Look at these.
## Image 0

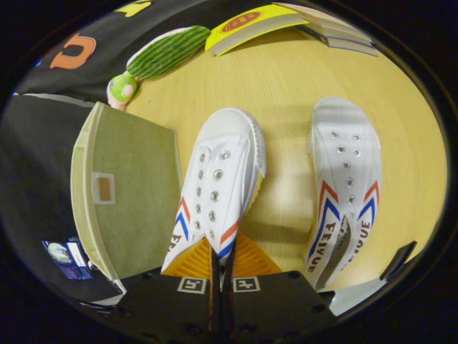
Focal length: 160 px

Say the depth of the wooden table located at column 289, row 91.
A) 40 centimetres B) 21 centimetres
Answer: B)
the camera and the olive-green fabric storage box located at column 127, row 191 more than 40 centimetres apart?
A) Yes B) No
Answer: B)
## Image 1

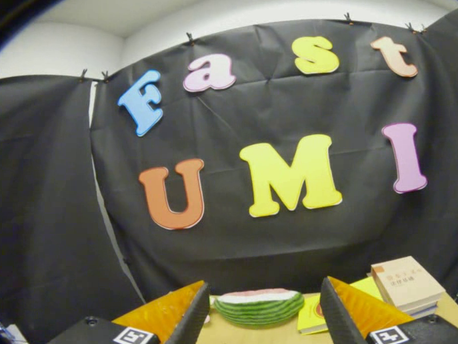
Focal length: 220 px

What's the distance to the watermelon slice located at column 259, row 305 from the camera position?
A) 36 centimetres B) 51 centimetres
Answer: B)
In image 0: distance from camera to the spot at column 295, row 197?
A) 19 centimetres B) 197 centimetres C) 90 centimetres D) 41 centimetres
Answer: A)
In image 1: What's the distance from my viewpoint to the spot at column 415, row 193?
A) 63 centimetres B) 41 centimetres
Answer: A)
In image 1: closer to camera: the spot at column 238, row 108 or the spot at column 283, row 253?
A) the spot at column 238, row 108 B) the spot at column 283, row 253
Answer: B)
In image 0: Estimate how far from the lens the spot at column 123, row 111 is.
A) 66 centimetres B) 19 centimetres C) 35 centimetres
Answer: B)
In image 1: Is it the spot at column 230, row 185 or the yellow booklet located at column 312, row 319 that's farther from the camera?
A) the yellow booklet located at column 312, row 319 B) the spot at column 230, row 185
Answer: B)
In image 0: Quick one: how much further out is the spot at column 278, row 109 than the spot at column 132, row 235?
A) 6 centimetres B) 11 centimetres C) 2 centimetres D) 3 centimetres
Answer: A)
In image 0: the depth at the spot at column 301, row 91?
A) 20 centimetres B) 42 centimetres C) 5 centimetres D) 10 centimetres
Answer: A)
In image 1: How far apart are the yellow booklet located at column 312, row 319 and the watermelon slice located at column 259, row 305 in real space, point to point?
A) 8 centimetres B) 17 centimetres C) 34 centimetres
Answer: B)
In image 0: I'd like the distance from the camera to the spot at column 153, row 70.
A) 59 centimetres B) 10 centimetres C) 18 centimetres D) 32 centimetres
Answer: D)
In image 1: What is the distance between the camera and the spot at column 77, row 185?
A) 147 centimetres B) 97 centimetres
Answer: B)
